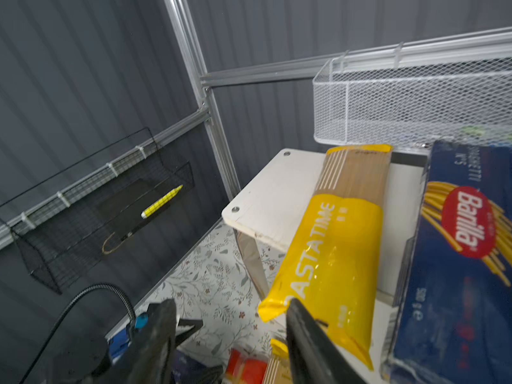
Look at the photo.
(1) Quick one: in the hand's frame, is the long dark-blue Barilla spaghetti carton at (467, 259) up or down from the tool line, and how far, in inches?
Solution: Down 1.1 inches
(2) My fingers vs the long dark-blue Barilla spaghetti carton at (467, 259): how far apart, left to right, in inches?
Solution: Right 7.0 inches
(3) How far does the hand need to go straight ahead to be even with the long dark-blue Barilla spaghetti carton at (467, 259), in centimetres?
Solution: 5.6 centimetres
